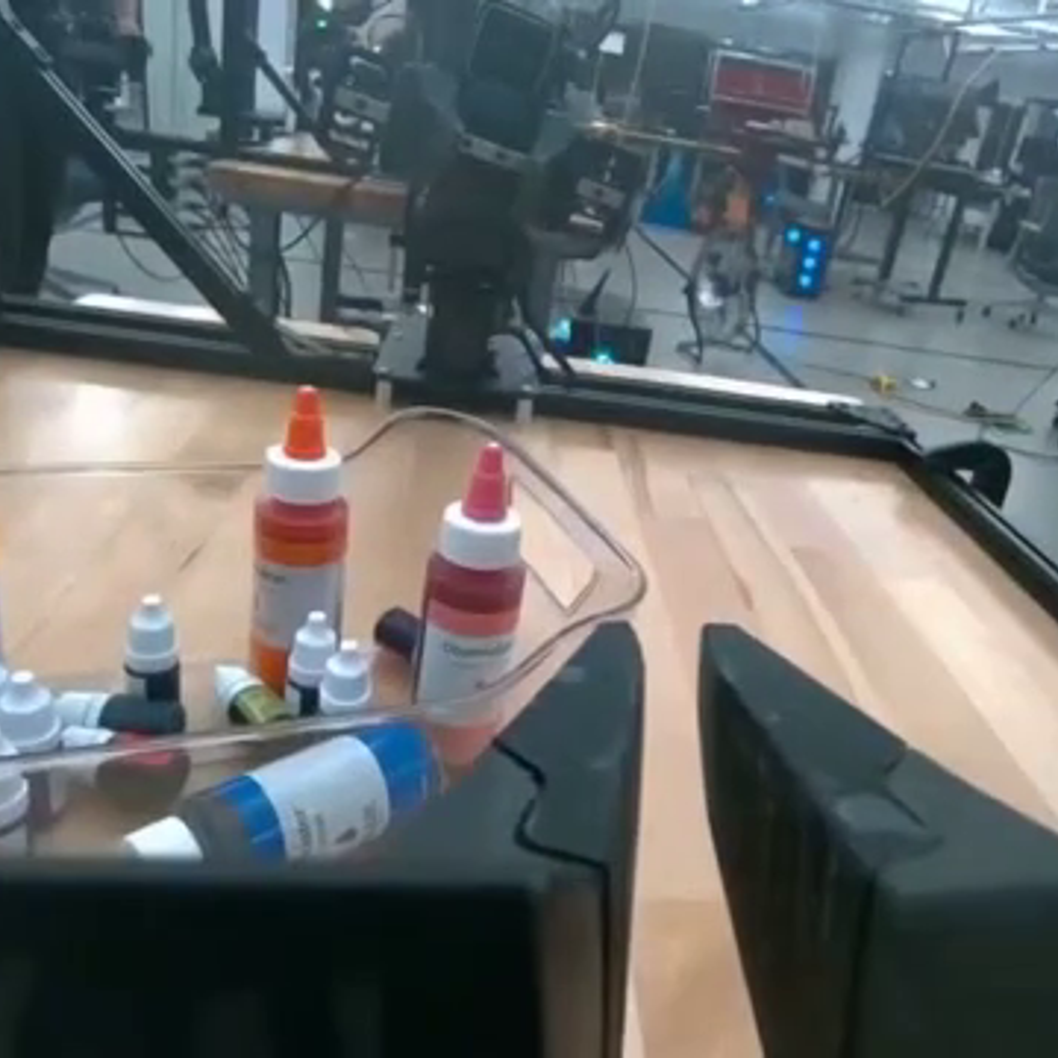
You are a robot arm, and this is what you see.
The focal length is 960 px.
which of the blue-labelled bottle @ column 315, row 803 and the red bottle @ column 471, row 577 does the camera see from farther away the red bottle
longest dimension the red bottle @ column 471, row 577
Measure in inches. approx. 4.5 inches
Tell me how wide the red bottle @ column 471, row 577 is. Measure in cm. approx. 3.5 centimeters
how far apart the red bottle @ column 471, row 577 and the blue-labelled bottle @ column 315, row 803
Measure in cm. approx. 9.0 centimeters
